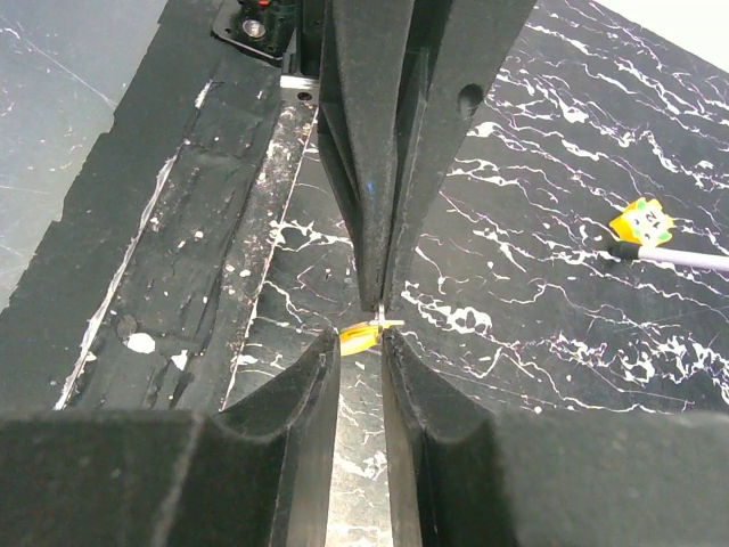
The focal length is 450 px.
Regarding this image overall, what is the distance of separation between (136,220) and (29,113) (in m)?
0.115

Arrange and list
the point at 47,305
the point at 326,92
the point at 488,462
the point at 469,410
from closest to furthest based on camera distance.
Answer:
the point at 488,462, the point at 469,410, the point at 326,92, the point at 47,305

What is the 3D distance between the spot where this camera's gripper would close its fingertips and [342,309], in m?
0.212

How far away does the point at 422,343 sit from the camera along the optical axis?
1.226ft

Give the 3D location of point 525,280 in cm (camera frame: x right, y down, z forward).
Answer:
(15.5, 0.3, 43.0)

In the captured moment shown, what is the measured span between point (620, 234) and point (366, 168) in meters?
0.450

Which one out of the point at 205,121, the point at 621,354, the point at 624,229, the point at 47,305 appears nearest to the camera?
the point at 47,305

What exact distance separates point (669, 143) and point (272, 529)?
0.700 metres

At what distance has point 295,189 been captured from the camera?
38.3 cm

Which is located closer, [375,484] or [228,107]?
[375,484]

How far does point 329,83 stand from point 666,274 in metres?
0.499

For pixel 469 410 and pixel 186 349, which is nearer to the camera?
pixel 469 410

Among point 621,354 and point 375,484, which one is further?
point 621,354

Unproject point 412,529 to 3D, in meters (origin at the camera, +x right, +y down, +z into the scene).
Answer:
(0.008, 0.041, 0.072)

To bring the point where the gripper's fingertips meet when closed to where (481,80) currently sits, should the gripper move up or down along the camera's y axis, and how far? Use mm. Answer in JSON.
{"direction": "up", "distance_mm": 75}

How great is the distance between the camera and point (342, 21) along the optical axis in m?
0.112

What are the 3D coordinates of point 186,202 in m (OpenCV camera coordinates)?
(-0.141, -0.060, 0.351)

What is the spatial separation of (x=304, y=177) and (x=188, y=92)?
122 mm

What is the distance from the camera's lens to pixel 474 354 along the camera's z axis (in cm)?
38.5

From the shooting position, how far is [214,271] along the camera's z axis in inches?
13.45

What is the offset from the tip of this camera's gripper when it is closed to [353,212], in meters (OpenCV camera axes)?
(-0.003, -0.045, 0.027)

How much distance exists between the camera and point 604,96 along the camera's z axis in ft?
1.870

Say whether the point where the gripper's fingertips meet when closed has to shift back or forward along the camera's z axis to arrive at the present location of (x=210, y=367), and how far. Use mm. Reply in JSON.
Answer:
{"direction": "forward", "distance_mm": 170}

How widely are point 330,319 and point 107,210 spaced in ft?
0.605

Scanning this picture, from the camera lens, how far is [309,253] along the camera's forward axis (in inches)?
14.45

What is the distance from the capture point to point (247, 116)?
39.4 cm

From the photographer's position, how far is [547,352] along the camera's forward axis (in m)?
0.411
